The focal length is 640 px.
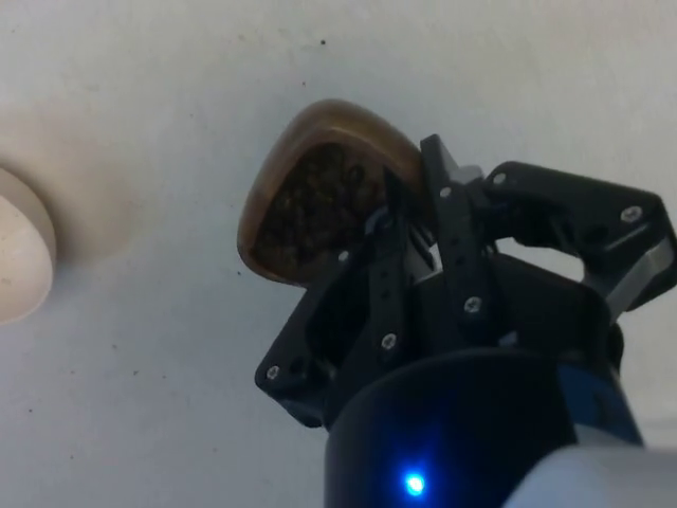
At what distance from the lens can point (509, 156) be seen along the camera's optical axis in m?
0.43

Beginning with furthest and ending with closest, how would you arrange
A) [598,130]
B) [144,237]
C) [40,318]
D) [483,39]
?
1. [40,318]
2. [144,237]
3. [598,130]
4. [483,39]

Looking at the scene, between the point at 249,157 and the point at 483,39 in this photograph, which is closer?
the point at 483,39

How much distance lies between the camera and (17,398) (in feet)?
1.82

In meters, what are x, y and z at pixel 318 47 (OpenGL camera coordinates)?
(-0.013, 0.129, -0.383)

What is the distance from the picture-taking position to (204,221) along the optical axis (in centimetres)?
45.3

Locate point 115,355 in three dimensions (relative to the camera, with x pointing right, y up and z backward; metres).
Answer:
(-0.183, -0.073, -0.527)

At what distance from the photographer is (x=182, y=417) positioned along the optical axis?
0.57 metres

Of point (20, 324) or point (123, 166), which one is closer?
point (123, 166)

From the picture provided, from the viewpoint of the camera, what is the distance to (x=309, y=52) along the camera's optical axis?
384mm

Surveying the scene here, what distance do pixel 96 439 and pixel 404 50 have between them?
0.44 m

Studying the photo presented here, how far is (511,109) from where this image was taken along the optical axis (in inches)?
16.10

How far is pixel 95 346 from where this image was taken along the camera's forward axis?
1.709 ft

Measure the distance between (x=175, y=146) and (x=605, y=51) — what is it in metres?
0.27

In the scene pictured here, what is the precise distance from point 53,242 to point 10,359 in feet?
0.55

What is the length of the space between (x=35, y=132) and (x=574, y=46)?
336 mm

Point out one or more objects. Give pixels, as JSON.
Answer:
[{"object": "cup", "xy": [323, 191]}]

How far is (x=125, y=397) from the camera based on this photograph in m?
0.56
